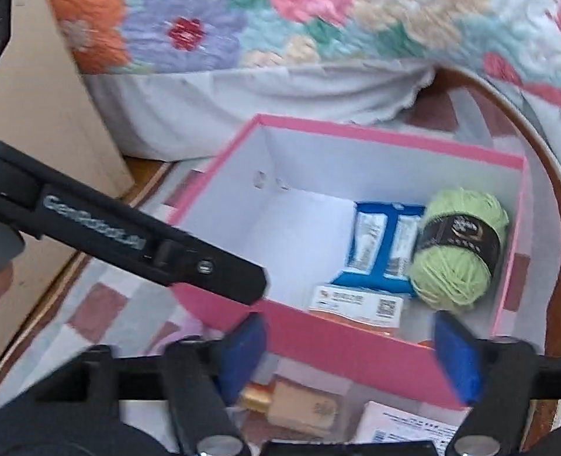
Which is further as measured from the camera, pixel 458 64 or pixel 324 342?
pixel 458 64

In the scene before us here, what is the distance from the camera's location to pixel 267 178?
1.606 ft

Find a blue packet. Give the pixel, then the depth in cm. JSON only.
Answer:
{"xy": [382, 248], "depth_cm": 40.5}

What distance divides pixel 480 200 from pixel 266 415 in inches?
10.32

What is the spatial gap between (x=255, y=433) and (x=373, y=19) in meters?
0.397

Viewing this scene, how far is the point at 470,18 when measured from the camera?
0.311 meters

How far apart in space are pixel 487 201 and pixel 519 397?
12.98 inches

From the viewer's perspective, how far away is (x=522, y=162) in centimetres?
33.0

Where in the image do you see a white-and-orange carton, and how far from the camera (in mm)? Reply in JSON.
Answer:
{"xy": [359, 306], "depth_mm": 358}

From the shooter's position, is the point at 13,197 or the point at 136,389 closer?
the point at 136,389

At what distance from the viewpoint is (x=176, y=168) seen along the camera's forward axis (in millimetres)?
594

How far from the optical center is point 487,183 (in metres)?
0.362

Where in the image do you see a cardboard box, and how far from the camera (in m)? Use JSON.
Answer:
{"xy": [31, 99], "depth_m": 0.437}

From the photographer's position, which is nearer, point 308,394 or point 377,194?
point 308,394

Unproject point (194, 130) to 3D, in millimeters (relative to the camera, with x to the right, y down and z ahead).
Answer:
(-117, -129, 569)

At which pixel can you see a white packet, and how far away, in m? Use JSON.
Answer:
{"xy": [405, 426], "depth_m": 0.289}

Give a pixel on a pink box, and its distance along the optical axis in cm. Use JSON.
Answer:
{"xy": [353, 347], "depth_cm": 30.6}

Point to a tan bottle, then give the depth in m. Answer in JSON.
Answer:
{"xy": [303, 408], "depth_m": 0.313}

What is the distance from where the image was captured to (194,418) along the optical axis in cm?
6.6

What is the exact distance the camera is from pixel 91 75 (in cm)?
56.4

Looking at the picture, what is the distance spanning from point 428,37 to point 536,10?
12.1 cm

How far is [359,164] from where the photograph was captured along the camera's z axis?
1.427 ft

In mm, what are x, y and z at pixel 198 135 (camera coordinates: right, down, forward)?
(-111, -123, 571)
